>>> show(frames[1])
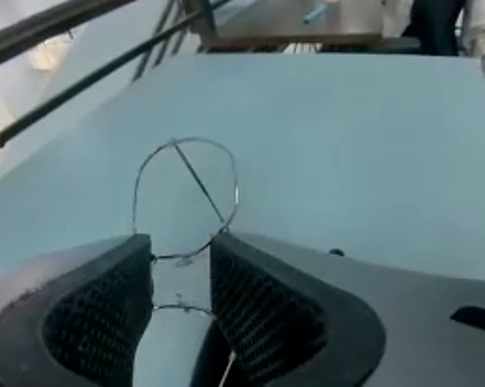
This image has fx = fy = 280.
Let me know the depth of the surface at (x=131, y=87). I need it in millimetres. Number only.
705

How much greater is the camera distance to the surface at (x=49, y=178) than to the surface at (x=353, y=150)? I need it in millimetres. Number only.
72

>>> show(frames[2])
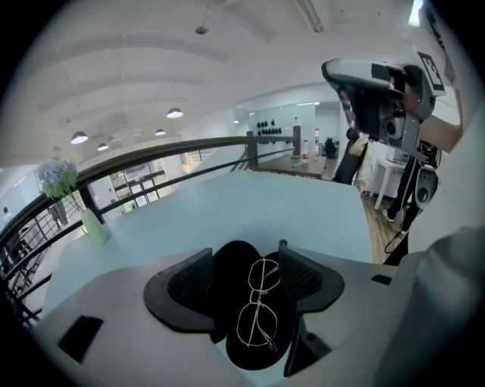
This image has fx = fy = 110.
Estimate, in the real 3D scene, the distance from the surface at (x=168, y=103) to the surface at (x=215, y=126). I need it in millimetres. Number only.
2563

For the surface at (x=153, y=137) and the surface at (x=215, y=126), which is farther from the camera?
surface at (x=153, y=137)

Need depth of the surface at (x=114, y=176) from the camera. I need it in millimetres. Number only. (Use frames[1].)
455

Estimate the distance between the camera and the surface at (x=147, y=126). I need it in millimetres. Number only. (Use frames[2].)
4397

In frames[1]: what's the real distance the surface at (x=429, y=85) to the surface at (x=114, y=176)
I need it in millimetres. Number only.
579

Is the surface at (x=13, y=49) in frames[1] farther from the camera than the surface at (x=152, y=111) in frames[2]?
No

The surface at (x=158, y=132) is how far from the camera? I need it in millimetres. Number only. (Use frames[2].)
4790

